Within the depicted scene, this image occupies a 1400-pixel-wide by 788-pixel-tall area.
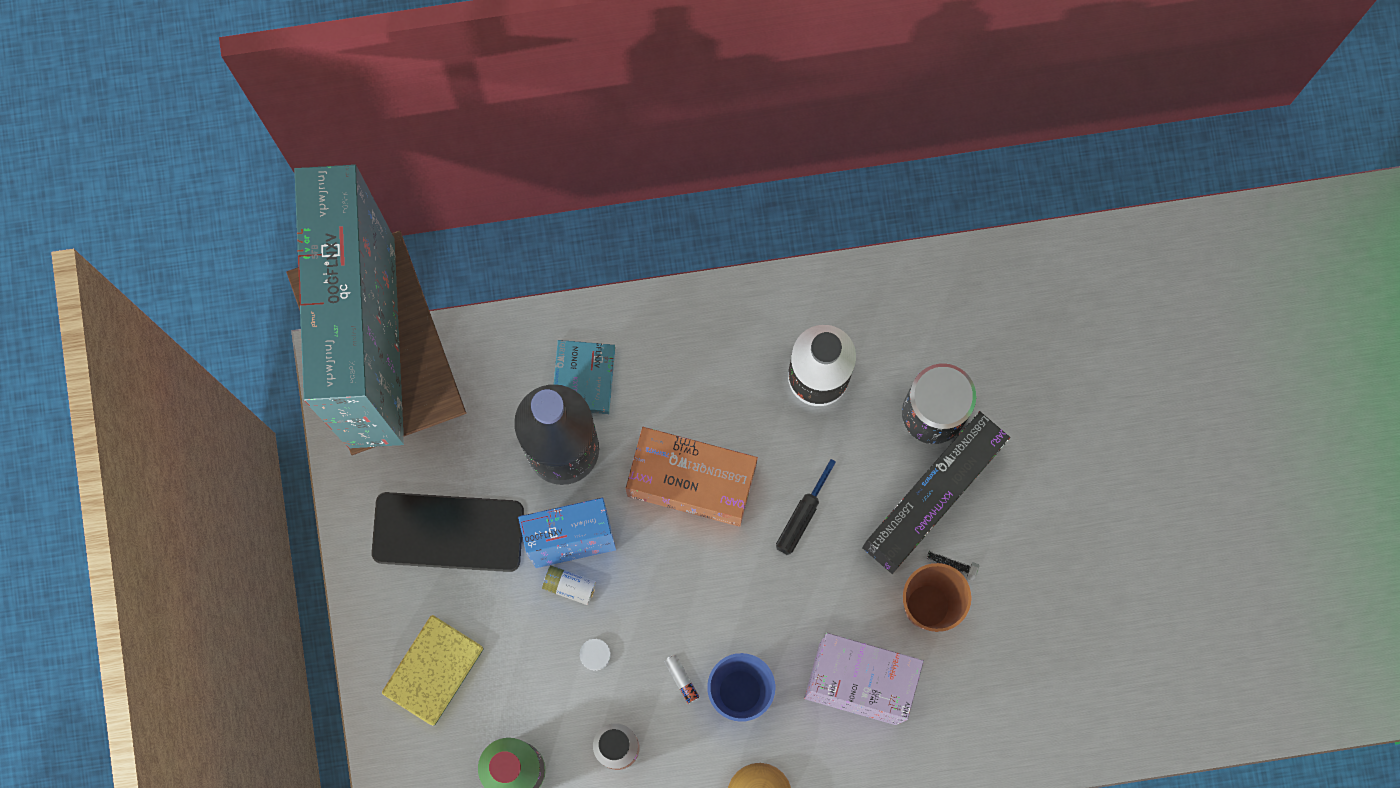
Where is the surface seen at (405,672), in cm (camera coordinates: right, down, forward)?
(-29.8, 28.2, 279.8)

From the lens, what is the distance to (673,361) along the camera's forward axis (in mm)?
2879

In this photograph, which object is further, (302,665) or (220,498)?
(302,665)

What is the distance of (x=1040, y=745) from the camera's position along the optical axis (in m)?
2.82

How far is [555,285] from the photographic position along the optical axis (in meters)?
3.62

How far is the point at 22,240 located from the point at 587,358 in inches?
43.42

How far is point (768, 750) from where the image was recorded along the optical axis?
9.245 ft

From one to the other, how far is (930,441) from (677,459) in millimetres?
267

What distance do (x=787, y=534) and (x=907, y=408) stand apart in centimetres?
18.1

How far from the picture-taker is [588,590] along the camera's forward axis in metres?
2.82

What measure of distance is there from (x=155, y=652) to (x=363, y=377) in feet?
1.29

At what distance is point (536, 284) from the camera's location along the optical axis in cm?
362.0

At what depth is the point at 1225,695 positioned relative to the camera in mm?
2827

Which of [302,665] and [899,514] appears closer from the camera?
[899,514]

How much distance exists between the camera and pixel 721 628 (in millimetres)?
2837

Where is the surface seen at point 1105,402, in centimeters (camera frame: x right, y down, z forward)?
(42.1, 0.9, 287.3)

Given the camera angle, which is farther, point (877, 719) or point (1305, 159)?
point (1305, 159)

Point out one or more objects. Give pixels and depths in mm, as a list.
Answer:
- can (938, 403): 2749 mm
- box (348, 307): 2326 mm
